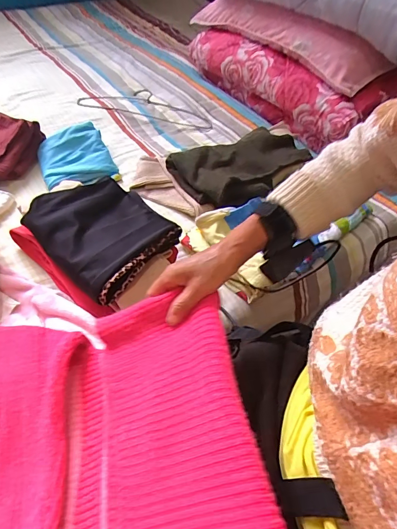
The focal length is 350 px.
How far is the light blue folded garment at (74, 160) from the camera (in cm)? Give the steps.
Edge pixels: (40, 169), (109, 150)
True size ≈ 16.1 cm
Size in the image = sqrt((109 - 40)^2 + (169 - 150)^2) = 72 px
Distance from the camera = focal length * true size / size in the image = 350 * 16.1 / 72 = 78.3 cm
